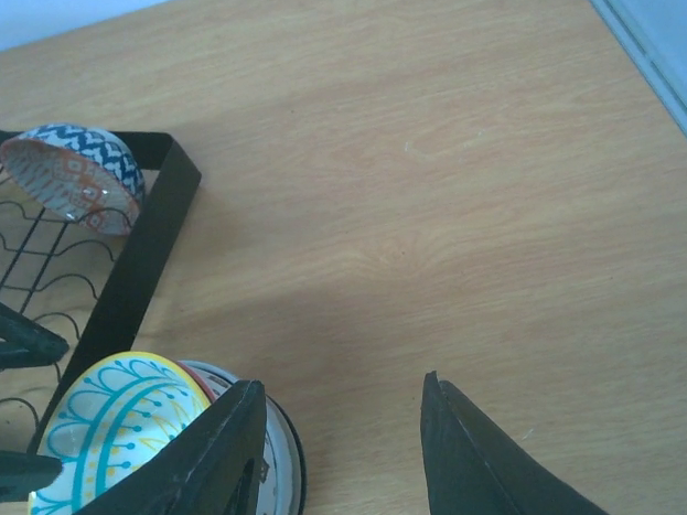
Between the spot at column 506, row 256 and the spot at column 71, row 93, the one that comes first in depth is the spot at column 506, row 256.
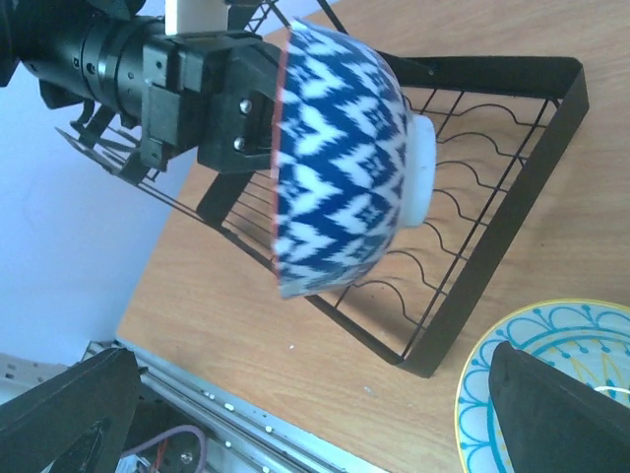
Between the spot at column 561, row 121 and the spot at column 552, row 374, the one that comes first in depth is the spot at column 552, row 374.
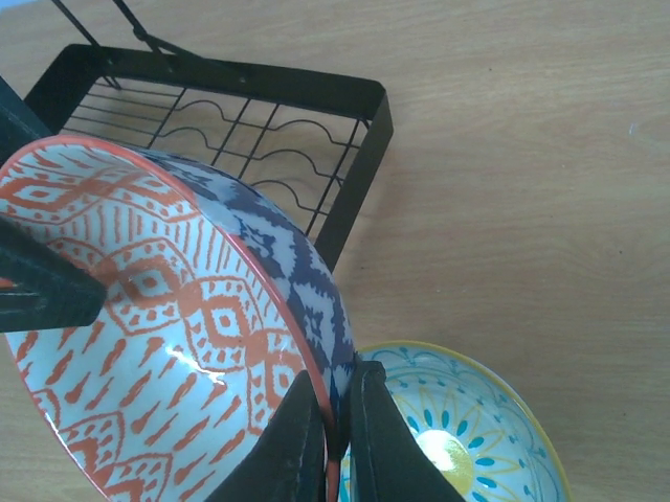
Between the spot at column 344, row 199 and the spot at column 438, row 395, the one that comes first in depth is the spot at column 438, row 395.
